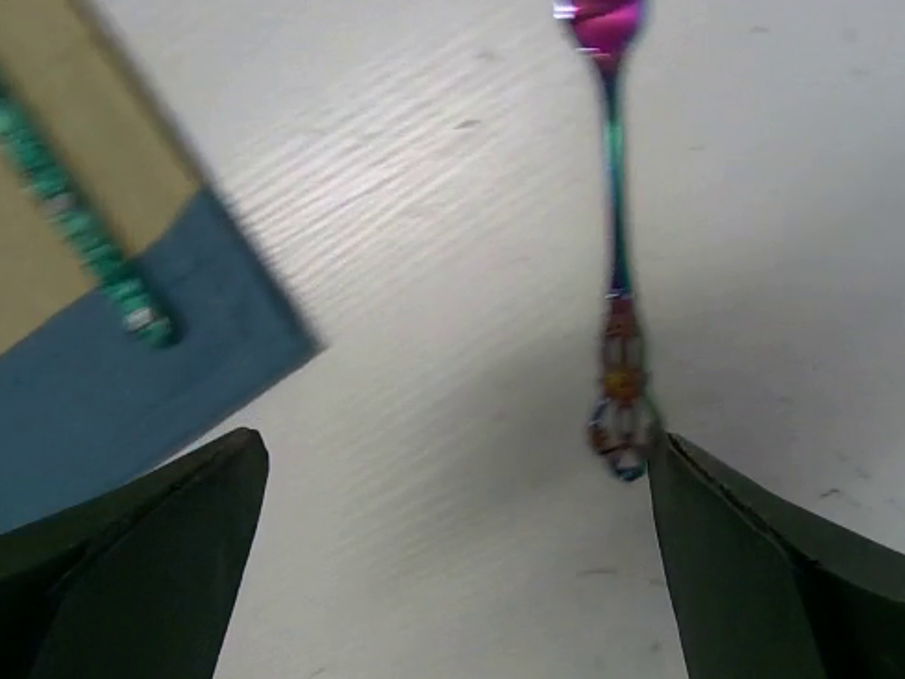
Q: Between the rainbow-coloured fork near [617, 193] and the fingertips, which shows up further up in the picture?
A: the rainbow-coloured fork near [617, 193]
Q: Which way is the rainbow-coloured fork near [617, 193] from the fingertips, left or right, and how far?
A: right: 4.7 centimeters
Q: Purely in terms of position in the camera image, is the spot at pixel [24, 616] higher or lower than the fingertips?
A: lower
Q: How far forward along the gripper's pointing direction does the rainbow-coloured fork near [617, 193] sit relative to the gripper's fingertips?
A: ~10.9 centimeters
